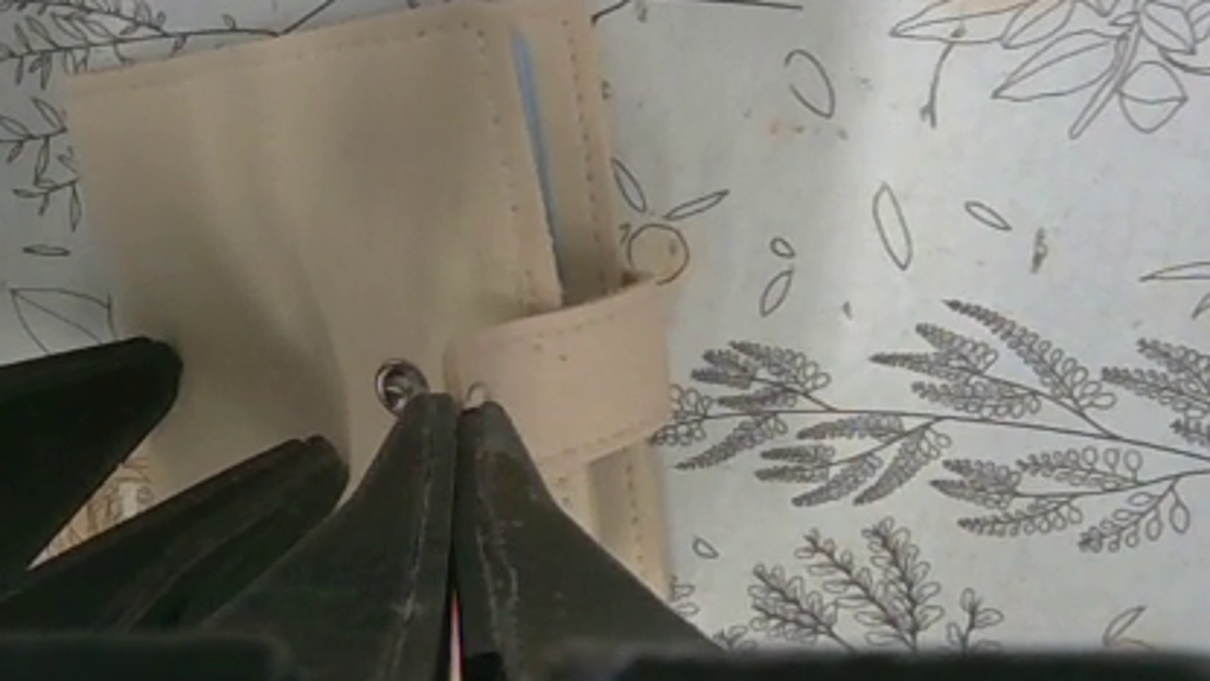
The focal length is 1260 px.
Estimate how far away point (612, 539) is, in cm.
19.5
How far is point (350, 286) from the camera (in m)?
0.183
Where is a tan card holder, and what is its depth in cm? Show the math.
Position in the image: (347, 173)
Opposite edges: (188, 367), (631, 279)
Size in pixels = √((631 − 188)² + (367 − 279)²) = 452 px
Actual size ≈ 7.0 cm
Distance from the camera = focal length × actual size / size in pixels = 1260 × 7.0 / 452 = 19.5 cm
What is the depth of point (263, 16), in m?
0.194
